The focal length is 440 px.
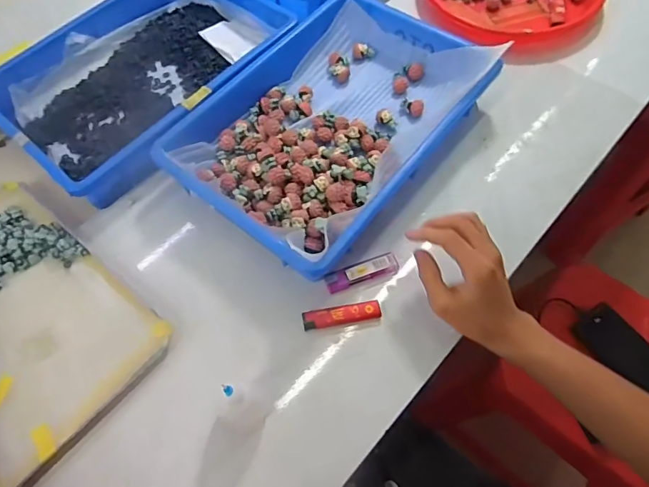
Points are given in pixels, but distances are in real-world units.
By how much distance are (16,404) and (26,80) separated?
1.378 ft

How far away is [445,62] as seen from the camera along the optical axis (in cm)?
57.6

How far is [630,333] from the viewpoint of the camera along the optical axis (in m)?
0.730

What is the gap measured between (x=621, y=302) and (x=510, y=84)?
17.25 inches

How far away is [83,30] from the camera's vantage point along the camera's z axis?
59.3cm

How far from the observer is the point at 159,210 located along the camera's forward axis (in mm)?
514

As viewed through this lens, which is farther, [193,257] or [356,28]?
[356,28]

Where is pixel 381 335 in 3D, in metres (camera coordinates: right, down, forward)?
(0.056, 0.091, 0.440)

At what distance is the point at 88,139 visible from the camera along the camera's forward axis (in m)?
0.561

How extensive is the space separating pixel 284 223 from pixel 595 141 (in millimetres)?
404

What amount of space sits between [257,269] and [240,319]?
0.193 feet

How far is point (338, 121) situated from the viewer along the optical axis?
555mm

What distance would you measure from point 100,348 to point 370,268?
28.2 cm

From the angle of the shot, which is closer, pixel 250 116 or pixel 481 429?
pixel 250 116

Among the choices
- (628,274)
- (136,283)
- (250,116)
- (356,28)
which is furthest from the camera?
(628,274)

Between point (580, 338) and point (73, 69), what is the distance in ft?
2.887

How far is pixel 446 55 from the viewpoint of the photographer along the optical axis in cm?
57.1

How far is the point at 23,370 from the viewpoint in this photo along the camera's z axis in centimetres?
41.4

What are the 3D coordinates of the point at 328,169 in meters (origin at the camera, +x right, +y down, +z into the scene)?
(0.003, -0.082, 0.493)

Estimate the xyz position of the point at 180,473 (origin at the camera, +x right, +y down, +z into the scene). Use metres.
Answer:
(-0.126, 0.202, 0.381)

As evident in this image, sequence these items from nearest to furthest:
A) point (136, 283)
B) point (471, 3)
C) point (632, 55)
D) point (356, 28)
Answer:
point (136, 283), point (356, 28), point (471, 3), point (632, 55)

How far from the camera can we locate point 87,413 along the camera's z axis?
39.0 centimetres

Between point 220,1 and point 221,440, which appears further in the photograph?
point 220,1
